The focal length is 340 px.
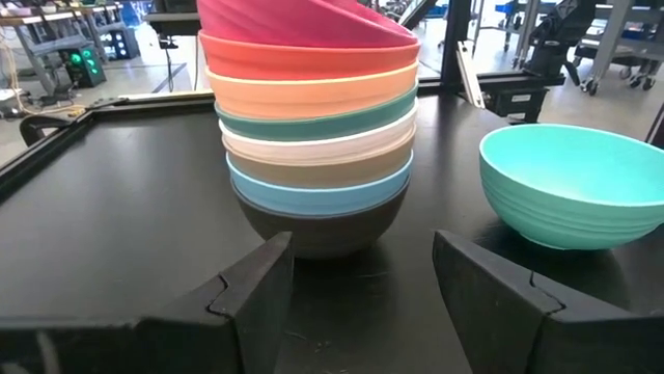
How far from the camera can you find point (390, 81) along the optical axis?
18.7 cm

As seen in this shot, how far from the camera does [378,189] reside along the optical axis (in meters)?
0.220

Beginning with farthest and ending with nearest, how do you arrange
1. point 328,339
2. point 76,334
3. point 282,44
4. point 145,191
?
1. point 145,191
2. point 328,339
3. point 282,44
4. point 76,334

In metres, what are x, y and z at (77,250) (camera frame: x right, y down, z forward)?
(-0.240, 0.057, 0.310)

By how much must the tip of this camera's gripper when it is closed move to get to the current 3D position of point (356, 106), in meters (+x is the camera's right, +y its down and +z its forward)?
(0.002, -0.065, 0.075)

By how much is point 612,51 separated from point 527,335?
14.675 ft

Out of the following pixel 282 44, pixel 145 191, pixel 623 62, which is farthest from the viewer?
pixel 623 62

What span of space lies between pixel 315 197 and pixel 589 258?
9.71 inches

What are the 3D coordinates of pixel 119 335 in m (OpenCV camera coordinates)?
(-0.023, 0.015, 0.035)

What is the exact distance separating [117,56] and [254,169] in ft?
18.675

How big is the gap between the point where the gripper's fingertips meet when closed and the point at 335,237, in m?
0.121

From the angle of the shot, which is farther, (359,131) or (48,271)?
(48,271)

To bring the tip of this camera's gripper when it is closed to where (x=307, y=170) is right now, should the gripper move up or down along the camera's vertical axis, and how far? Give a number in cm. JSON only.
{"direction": "up", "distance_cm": 3.0}

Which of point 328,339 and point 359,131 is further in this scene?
point 328,339

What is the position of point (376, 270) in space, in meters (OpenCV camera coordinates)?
(0.035, 0.067, 0.281)

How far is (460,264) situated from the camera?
8.7 centimetres

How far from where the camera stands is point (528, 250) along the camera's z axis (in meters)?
0.294

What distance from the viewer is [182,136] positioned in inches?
21.24

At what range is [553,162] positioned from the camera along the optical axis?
0.341 meters

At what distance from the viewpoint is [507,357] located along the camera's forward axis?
69mm

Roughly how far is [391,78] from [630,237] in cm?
21.3

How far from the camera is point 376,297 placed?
10.09 inches

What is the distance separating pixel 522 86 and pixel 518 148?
491 millimetres

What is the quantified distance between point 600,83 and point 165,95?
4394 millimetres

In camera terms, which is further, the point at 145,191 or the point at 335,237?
the point at 145,191

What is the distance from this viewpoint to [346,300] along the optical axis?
25.5cm

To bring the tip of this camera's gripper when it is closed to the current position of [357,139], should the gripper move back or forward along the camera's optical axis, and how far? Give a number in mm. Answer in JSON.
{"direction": "forward", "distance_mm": 85}
